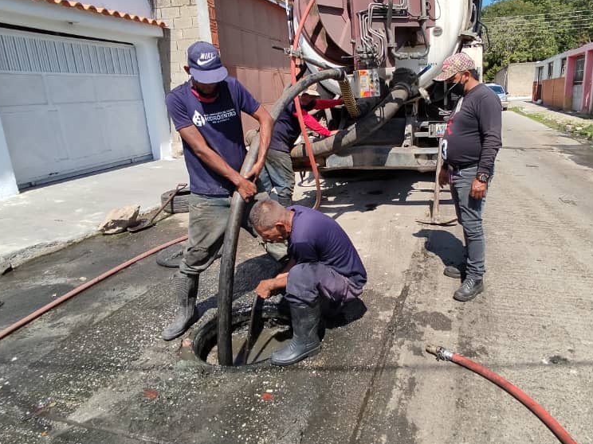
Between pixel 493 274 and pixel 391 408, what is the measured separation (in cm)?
180

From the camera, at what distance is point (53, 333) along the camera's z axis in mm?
3331

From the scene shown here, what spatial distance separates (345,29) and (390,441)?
13.4 feet

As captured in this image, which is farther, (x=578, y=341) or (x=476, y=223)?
(x=476, y=223)

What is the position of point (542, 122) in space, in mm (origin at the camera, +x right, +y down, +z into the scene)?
(8967, -3619, 15508)

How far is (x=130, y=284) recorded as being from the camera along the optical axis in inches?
158

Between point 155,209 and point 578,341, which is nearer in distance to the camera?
point 578,341

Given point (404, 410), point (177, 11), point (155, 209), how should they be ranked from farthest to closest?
point (177, 11) > point (155, 209) > point (404, 410)

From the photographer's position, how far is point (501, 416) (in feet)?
6.94

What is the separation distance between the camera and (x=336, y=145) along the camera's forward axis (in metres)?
4.86

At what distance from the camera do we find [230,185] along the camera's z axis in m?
3.01

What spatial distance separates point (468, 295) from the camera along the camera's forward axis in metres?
3.18

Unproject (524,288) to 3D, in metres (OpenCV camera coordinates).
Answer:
(1.73, 0.50, 3.28)

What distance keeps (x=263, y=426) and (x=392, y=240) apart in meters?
2.61

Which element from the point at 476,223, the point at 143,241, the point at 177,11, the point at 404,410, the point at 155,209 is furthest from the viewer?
the point at 177,11

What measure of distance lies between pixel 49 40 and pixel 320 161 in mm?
5351

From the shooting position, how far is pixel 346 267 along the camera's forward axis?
111 inches

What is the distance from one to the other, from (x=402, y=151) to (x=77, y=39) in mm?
6247

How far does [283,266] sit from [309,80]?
5.24 feet

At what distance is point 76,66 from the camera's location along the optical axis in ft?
26.3

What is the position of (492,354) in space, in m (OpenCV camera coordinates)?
(1.14, 0.77, 2.55)

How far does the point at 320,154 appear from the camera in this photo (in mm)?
4912

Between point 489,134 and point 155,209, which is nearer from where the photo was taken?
point 489,134
